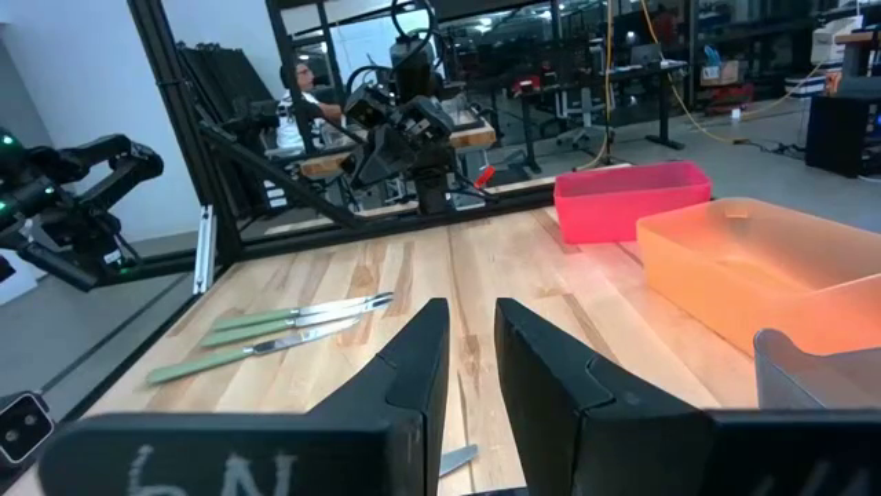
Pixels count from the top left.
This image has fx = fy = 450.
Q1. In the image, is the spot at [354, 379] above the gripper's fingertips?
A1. no

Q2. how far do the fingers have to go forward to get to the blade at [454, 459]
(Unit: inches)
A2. about 5.4 in

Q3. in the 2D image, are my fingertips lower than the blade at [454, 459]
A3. no

